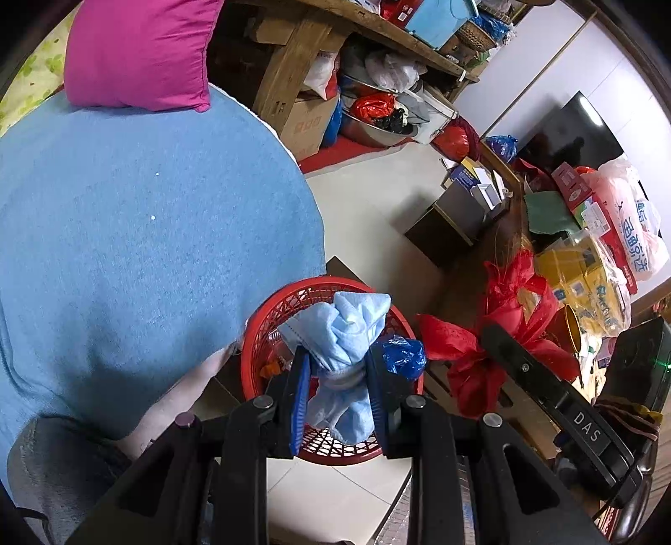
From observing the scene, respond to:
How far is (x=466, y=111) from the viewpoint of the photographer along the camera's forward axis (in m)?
1.56

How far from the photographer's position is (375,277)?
2.770ft

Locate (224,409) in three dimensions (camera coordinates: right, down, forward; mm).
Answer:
(-254, 279, 504)

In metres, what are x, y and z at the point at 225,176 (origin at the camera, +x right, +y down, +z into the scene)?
(-0.132, -0.135, 0.270)

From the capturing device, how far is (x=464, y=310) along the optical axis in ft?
1.73

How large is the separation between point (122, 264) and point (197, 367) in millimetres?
136

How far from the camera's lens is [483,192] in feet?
4.52

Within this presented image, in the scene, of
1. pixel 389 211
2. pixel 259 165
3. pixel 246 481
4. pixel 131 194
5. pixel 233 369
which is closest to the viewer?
pixel 246 481

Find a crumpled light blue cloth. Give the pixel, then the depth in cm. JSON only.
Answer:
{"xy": [342, 331], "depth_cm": 11.8}

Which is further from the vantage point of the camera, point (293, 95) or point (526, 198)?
point (526, 198)

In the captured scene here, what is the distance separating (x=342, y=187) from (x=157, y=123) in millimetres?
814

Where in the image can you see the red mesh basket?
(268, 310)

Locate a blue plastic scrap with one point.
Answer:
[400, 352]

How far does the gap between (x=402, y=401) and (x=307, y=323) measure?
2.42 inches

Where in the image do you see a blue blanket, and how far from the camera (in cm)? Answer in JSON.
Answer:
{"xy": [126, 235], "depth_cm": 19.0}

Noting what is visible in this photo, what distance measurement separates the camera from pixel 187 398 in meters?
0.25

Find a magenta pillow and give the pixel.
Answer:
[133, 50]

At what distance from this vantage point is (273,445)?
0.06 m

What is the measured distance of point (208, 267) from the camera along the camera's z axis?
232 mm

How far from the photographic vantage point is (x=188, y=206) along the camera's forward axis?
0.23 meters

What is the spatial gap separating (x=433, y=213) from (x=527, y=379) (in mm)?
841

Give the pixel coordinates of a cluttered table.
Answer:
(587, 251)

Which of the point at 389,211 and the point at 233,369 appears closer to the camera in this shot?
the point at 233,369
